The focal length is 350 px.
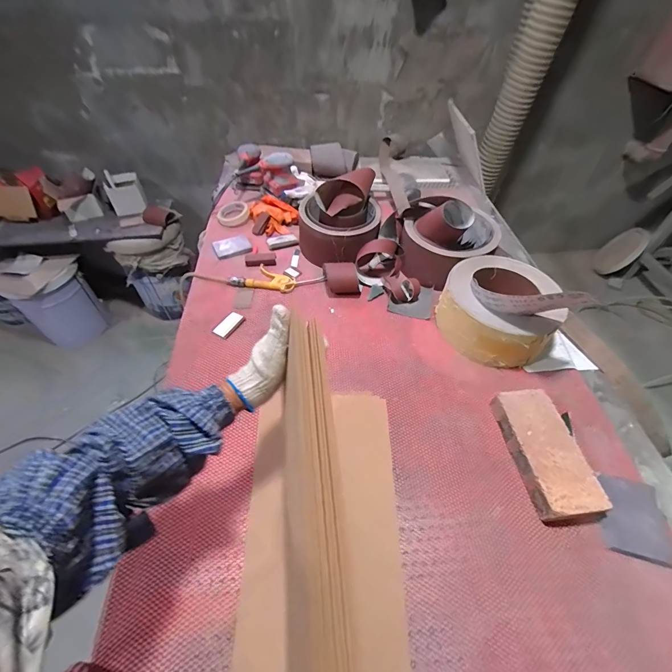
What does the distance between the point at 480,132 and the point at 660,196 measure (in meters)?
1.125

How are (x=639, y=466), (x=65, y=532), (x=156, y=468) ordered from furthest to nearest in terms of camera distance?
1. (x=639, y=466)
2. (x=156, y=468)
3. (x=65, y=532)

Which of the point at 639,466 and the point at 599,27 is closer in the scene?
the point at 639,466

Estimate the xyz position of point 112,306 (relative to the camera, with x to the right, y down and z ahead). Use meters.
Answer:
(-1.170, -0.156, 1.841)

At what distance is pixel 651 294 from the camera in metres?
1.938

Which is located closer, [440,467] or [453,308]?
[440,467]

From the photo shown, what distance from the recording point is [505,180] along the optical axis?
1.845 meters

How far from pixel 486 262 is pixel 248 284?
581 millimetres

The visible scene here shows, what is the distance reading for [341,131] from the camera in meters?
1.509

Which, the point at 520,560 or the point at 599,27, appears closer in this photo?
the point at 520,560

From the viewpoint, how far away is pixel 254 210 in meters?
1.069

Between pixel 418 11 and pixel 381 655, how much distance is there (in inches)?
70.26

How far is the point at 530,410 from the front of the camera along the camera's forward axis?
0.654 m

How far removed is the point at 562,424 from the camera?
2.081ft

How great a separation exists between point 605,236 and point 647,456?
6.252 feet

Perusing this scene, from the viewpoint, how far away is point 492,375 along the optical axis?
2.482 feet

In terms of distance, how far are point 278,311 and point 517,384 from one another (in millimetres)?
586

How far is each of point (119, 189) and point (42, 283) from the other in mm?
501

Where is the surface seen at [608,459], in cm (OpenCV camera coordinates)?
(51.2, 23.3, 66.1)

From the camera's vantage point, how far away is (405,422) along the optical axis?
688 mm

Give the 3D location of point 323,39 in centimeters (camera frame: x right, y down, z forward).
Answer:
(-4.5, -109.3, 129.7)

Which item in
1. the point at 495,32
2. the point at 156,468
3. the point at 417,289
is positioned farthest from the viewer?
the point at 495,32

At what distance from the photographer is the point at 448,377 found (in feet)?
2.449
